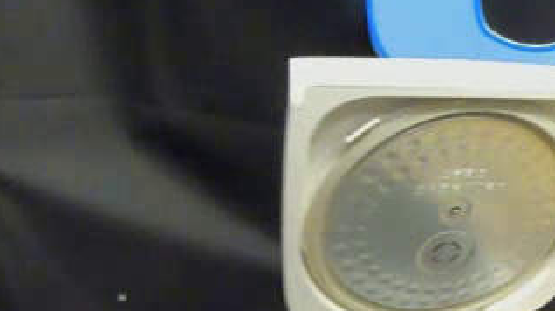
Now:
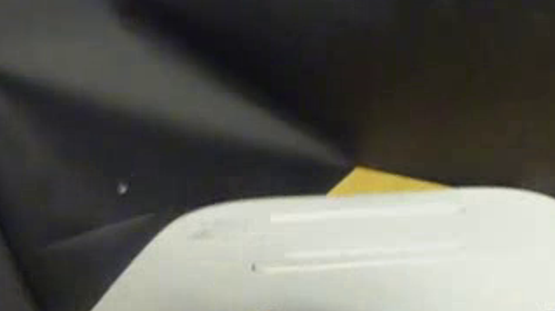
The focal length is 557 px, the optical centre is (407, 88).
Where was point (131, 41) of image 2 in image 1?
[142, 159]
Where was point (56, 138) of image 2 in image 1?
[58, 245]
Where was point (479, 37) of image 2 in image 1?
hidden
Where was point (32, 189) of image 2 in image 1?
[30, 292]
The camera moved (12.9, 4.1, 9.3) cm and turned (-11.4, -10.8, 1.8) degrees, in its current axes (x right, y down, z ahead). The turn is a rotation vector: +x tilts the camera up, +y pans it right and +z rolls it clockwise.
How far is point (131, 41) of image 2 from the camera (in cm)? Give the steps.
In image 1: (142, 159)
Lens distortion: too large to triangulate
Estimated depth ≈ 62.4 cm
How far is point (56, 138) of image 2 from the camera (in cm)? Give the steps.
In image 1: (58, 245)
Lens distortion: too large to triangulate
Estimated depth ≈ 62.7 cm
